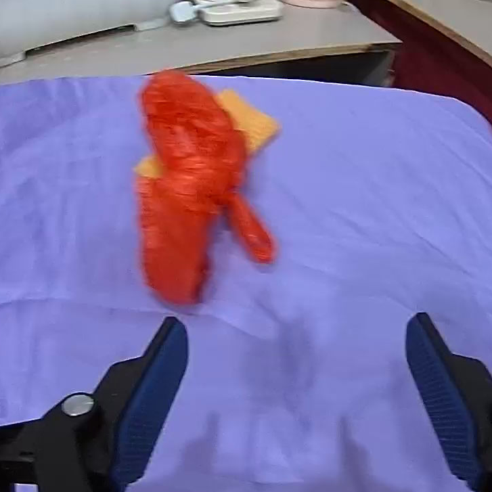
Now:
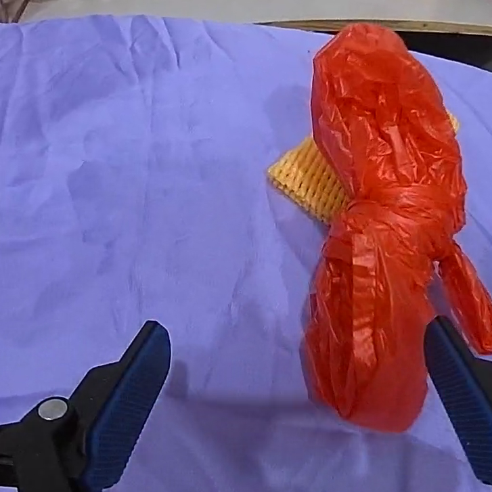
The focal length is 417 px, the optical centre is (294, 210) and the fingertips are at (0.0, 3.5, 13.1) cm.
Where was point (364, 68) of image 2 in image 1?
[159, 95]
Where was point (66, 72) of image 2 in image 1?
[14, 122]
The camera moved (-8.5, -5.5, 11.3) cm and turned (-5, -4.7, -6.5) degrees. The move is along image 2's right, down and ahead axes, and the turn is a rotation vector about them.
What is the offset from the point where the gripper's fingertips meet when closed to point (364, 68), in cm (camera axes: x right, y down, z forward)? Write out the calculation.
Match in image 1: (159, 95)
Lens distortion: too large to triangulate
Depth by eye ≈ 15.4 cm
Right of the camera ≈ 2.7 cm
Down from the camera ≈ -5.5 cm
Offset = (right, down, depth) − fingertips = (2.7, -5.5, 15.4) − (0.0, 3.5, 13.1) = (2.7, -9.0, 2.3) cm
If I closed now, would that point be between the fingertips? no
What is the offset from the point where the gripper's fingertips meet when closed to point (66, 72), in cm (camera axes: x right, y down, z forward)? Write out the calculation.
Match in image 1: (14, 122)
Lens distortion: too large to triangulate
Depth by eye ≈ 26.8 cm
Right of the camera ≈ -17.2 cm
Down from the camera ≈ -10.4 cm
Offset = (right, down, depth) − fingertips = (-17.2, -10.4, 26.8) − (0.0, 3.5, 13.1) = (-17.2, -13.9, 13.7) cm
If I closed now, would that point be between the fingertips? no
